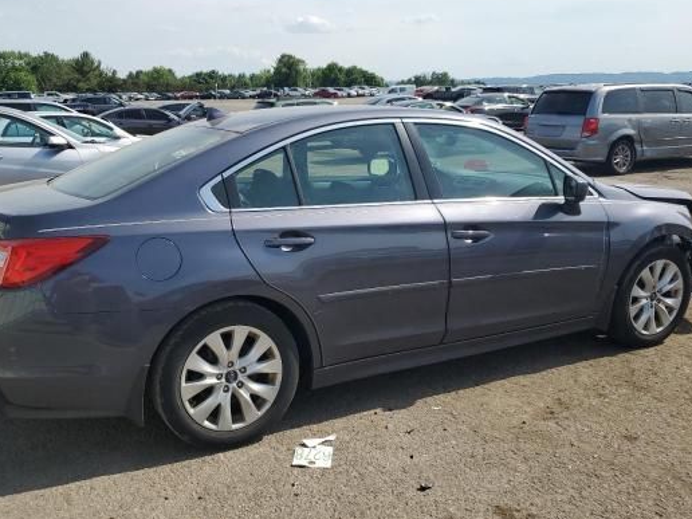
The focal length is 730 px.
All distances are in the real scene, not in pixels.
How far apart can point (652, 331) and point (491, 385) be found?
135 cm

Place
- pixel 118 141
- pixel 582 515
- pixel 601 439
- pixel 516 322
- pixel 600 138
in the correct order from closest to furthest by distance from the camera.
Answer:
pixel 582 515, pixel 601 439, pixel 516 322, pixel 118 141, pixel 600 138

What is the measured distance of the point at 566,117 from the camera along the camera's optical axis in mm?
14049

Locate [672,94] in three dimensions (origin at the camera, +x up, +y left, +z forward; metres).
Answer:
(3.37, -6.66, 15.18)

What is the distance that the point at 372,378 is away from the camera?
176 inches

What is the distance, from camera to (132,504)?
121 inches

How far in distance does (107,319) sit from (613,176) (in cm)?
1281

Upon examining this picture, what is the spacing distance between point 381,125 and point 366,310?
1052mm

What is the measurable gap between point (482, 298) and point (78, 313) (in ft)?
7.21

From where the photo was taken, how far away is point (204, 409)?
3.43 m

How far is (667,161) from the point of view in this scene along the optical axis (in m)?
17.2

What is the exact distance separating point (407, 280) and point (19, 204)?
78.3 inches

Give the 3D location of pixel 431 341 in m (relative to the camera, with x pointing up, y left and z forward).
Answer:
(-0.45, -0.47, 4.06)

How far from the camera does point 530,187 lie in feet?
14.7

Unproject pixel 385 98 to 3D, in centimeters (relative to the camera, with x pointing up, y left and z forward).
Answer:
(699, -171, 3174)

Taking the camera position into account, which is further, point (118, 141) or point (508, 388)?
point (118, 141)

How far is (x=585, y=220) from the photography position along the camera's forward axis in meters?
4.57

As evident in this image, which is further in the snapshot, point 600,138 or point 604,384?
point 600,138

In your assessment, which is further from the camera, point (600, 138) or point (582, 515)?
point (600, 138)

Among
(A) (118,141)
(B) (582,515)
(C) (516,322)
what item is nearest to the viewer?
(B) (582,515)

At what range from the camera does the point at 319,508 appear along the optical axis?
3067mm

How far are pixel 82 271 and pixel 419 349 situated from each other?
73.1 inches

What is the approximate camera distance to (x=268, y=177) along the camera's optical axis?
3656 millimetres
